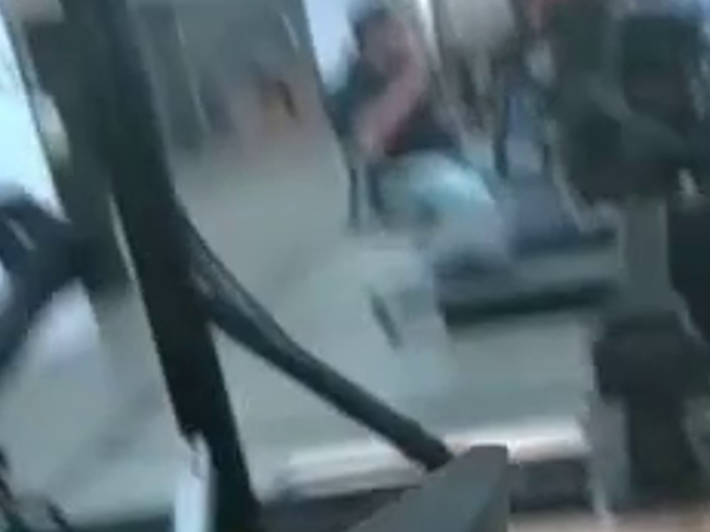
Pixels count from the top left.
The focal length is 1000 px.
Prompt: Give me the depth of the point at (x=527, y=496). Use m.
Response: 0.798 meters, roughly.

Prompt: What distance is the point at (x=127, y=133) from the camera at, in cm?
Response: The camera is 77.7 centimeters from the point at (x=127, y=133).

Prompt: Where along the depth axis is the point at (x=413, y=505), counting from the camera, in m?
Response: It's 0.089 meters away.

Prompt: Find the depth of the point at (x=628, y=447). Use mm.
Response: 787 millimeters or so.

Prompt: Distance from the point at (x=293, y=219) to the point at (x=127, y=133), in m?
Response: 3.338 meters

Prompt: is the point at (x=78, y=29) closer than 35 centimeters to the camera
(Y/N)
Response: N.

